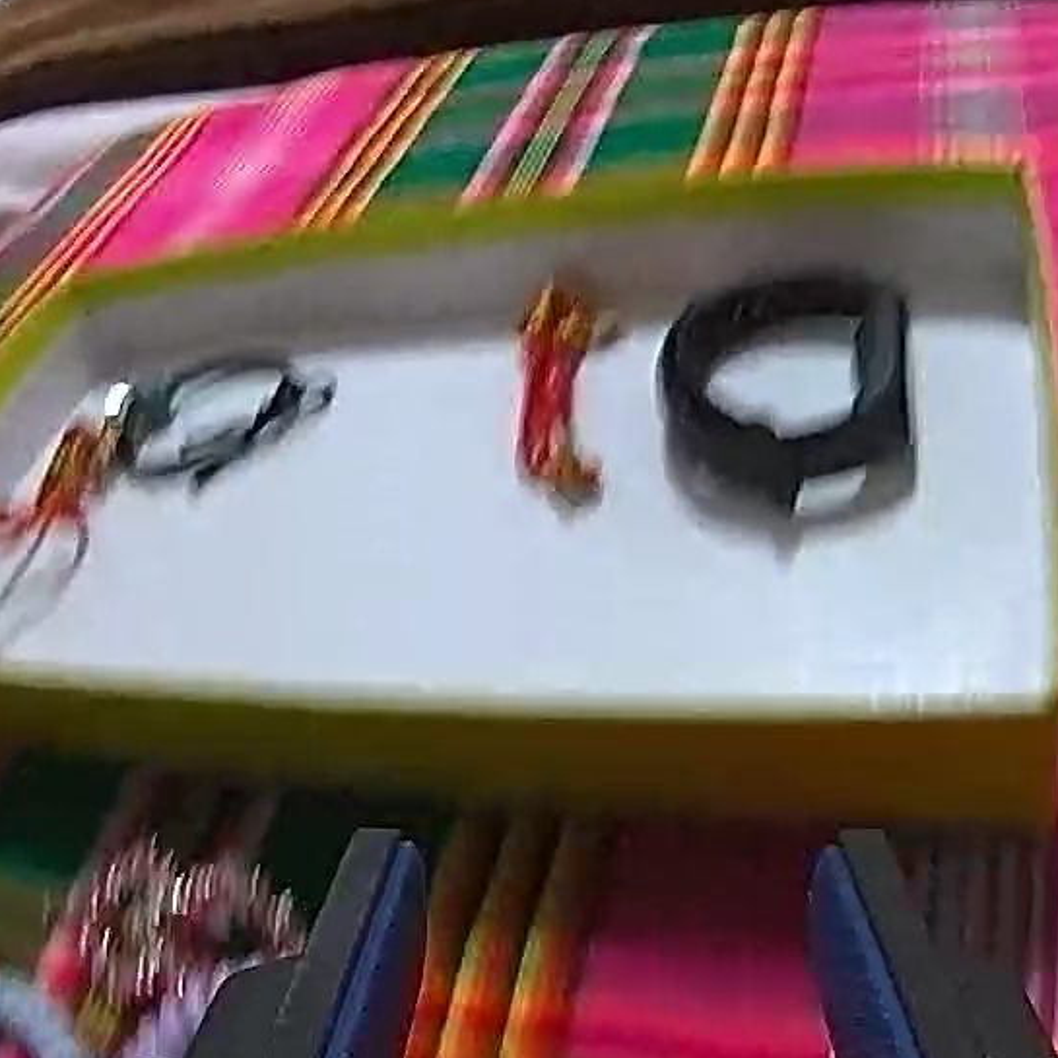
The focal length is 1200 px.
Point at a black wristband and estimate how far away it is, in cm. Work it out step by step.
Pixel: (719, 443)
Edge pixels: (663, 400), (907, 389)
Size in the image = sqrt((907 - 663)^2 + (400 - 389)^2) = 244 px
Real size ≈ 4.9 cm
Distance = focal length * real size / size in the image = 1200 * 4.9 / 244 = 24.1 cm
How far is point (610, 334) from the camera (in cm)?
28.8
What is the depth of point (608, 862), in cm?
19.0
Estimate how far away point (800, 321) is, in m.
0.273
